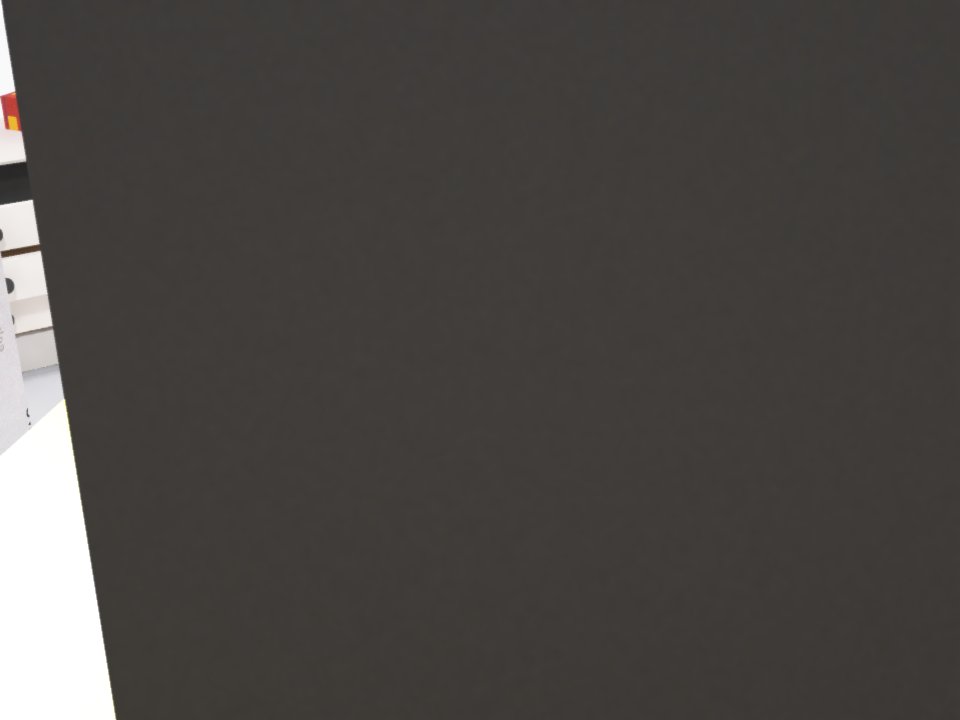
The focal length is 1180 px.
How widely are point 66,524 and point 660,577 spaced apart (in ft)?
0.720

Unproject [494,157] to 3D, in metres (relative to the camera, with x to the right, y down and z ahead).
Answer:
(0.002, -0.031, 0.178)

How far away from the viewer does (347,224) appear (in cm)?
18.9

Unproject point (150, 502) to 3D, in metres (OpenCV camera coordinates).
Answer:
(-0.063, 0.027, 0.224)

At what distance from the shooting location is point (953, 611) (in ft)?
0.642

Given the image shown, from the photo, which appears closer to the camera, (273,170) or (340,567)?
(273,170)

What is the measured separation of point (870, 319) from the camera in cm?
17.6

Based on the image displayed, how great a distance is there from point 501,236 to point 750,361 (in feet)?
0.143

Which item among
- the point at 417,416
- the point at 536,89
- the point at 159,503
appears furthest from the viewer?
the point at 159,503

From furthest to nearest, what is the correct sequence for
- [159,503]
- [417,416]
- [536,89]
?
[159,503] > [417,416] > [536,89]

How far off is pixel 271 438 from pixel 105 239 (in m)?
0.045

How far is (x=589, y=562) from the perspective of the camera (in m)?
0.207

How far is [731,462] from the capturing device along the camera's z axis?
192 mm

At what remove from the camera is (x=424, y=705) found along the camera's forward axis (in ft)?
0.759

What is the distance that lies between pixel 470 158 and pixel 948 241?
0.071 meters

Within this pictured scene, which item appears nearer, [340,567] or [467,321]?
[467,321]

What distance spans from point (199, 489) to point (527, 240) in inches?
3.23

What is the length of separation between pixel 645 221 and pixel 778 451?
0.044 m

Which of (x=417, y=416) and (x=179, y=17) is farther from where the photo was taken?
(x=417, y=416)

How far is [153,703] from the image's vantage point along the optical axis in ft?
0.814

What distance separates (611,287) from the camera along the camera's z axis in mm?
183

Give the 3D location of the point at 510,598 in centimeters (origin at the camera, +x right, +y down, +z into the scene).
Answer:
(0.6, 4.4, 21.5)

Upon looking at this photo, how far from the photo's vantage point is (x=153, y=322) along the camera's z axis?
0.674 feet
